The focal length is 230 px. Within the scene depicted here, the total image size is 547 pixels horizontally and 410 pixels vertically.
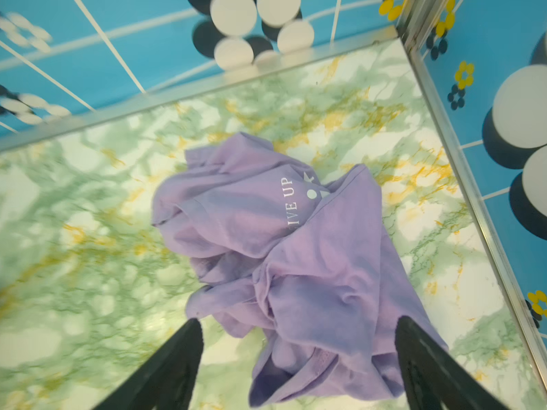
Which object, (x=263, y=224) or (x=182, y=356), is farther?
(x=263, y=224)

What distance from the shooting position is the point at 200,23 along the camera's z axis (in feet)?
0.93

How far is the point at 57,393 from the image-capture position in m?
0.29

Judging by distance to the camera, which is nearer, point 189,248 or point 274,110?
point 189,248

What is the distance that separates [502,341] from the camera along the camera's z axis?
0.733ft

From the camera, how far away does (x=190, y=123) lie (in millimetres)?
324

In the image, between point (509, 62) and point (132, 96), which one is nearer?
point (509, 62)

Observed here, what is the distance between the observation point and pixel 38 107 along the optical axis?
0.36 m

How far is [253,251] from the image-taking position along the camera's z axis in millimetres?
240

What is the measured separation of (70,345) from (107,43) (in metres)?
0.34

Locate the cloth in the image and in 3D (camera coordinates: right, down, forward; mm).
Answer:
[306,265], at (33, 54, 218)

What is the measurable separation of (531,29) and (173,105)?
41.1cm

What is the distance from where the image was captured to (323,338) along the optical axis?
19.6 centimetres

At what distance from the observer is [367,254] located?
0.22 metres

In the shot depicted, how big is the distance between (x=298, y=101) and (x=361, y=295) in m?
0.24

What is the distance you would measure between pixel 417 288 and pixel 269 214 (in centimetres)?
18.5

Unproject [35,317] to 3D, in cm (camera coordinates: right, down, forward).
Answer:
(-28.2, 12.5, 31.0)

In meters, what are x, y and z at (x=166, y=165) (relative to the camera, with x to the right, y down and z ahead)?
(-0.139, -0.049, 0.319)
